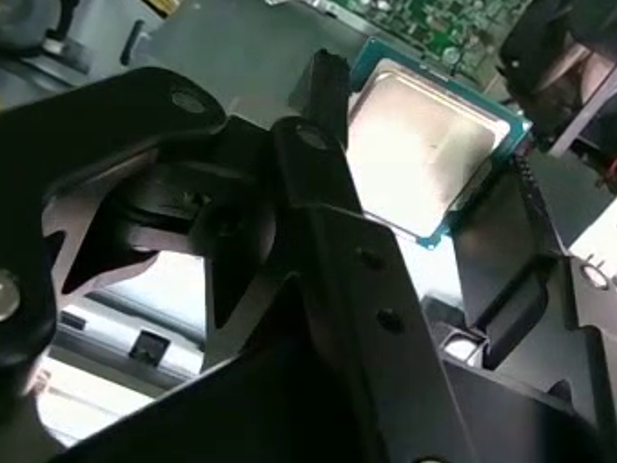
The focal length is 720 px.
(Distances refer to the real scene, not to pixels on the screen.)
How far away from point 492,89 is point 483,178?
185 mm

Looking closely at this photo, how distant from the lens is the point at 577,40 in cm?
22.9

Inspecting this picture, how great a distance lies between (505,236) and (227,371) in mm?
74

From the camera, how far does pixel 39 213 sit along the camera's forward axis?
8.0 centimetres

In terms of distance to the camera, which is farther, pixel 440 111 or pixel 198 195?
pixel 440 111

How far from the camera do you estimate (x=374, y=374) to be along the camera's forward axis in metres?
0.07

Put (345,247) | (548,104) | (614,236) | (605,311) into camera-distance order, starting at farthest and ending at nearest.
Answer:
1. (548,104)
2. (614,236)
3. (605,311)
4. (345,247)

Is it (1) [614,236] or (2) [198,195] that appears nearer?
(2) [198,195]

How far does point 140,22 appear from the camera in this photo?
35.1 centimetres

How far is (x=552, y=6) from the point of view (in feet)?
0.85

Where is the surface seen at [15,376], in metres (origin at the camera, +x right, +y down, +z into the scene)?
(-0.026, 0.013, 0.067)

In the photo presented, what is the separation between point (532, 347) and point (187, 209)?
0.189 feet

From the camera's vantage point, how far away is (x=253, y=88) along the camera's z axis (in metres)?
0.24

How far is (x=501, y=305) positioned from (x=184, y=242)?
0.06m

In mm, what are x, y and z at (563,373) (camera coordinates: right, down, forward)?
(36, 20, 99)

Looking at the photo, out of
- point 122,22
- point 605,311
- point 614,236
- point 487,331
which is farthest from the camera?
point 122,22

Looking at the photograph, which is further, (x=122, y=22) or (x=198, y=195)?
(x=122, y=22)

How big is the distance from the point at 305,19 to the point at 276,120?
21.4cm

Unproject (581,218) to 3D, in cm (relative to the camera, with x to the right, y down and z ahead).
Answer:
(8.4, -0.4, 21.5)

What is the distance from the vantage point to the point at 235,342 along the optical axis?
0.329ft

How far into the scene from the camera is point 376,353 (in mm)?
75

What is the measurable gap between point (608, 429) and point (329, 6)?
284 mm

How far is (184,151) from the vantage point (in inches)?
4.10
